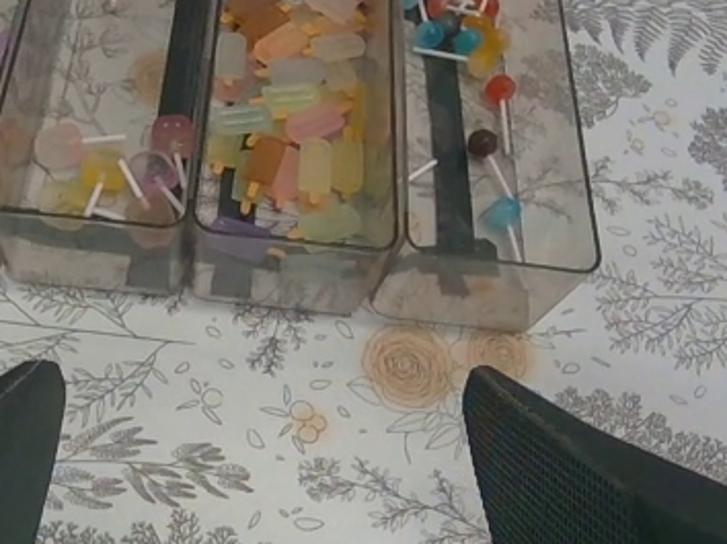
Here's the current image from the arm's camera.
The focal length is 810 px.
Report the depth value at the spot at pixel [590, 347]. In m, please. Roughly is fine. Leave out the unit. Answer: 0.37
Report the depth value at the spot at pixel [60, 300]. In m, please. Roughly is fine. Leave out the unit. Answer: 0.33
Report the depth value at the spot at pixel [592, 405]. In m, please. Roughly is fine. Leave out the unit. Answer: 0.36
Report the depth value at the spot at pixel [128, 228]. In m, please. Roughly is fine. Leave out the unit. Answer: 0.29
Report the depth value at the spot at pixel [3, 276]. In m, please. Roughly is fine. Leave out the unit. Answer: 0.33
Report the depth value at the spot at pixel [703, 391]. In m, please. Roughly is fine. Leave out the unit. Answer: 0.37
